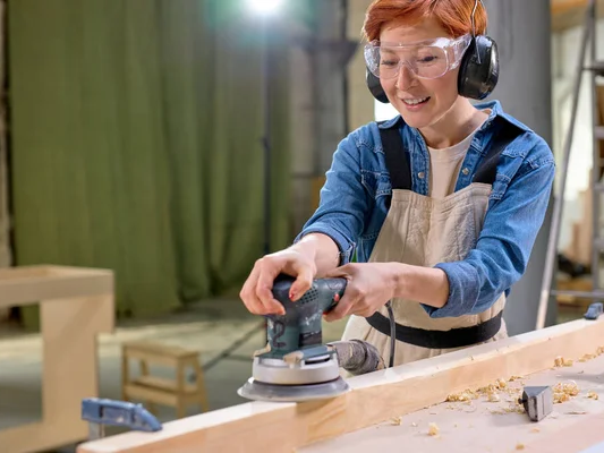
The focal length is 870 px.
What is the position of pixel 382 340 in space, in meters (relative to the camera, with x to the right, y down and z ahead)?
(0.17, 0.24, 1.83)

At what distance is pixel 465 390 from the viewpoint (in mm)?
1562

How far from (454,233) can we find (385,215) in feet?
0.51

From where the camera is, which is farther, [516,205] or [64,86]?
[64,86]

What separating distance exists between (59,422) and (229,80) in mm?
5129

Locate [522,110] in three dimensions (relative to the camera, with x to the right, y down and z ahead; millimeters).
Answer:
(807, -424, 3161)

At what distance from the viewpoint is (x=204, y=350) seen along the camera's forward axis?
6.29 metres

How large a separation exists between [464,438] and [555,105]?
9.05 m

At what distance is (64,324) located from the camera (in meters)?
4.16

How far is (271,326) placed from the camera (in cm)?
135

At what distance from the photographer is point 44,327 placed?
4146 millimetres

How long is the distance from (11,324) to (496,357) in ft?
20.3

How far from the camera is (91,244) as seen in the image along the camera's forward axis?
24.2 ft

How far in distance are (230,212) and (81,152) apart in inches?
81.9

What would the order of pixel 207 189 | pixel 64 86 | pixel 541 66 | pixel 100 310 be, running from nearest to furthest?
1. pixel 541 66
2. pixel 100 310
3. pixel 64 86
4. pixel 207 189

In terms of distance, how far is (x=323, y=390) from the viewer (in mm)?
1312

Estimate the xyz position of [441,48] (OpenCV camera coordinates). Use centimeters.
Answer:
(27, -34, 166)

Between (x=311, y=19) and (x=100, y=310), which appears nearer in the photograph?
(x=100, y=310)

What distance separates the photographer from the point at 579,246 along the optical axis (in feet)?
28.7

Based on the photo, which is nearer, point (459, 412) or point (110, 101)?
point (459, 412)

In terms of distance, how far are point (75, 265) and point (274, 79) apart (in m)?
2.83

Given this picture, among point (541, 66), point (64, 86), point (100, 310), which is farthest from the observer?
point (64, 86)

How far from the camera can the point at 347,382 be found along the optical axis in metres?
1.40
